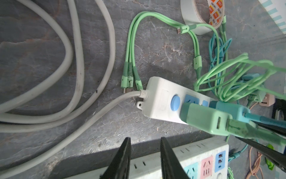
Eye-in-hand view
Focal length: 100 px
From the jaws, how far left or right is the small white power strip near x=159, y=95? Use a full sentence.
The left/right gap between the gripper fingers and the small white power strip near x=159, y=95 measures 18 mm right.
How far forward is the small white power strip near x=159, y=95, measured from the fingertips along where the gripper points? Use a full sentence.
Projected onto the approach axis, the distance from the fingertips to the small white power strip near x=159, y=95 comes to 39 mm.
